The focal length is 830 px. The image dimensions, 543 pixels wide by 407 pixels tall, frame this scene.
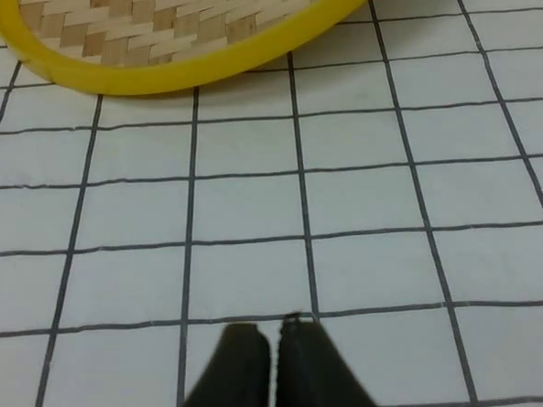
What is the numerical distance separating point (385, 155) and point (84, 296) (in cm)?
14.3

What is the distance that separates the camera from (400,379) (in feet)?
0.92

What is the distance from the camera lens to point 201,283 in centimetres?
31.7

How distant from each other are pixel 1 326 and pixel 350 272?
0.434 feet

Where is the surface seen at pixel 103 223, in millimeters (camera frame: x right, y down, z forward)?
(-70, 8, 344)

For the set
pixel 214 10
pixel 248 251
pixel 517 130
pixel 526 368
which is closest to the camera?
pixel 526 368

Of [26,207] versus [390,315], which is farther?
[26,207]

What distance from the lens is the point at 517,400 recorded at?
0.27 metres

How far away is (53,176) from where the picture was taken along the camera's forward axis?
368 millimetres

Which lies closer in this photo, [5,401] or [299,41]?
[5,401]

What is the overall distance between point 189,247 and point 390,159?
98 mm

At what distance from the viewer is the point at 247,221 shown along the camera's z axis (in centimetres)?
33.9

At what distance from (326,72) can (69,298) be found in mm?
176

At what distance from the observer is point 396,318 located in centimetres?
30.0

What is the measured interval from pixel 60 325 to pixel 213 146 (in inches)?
4.42

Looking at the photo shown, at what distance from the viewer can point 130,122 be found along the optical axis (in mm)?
393

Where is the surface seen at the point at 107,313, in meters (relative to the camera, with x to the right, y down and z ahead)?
(-0.061, 0.041, 0.309)

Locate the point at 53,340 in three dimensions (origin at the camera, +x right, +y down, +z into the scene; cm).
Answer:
(-7.9, 5.0, 30.1)

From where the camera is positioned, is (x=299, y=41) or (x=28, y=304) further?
(x=299, y=41)

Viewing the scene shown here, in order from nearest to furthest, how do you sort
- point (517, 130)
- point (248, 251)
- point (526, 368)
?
point (526, 368), point (248, 251), point (517, 130)

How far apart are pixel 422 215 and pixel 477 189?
0.091ft

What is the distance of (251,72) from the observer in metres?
0.42

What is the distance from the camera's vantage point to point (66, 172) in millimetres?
369
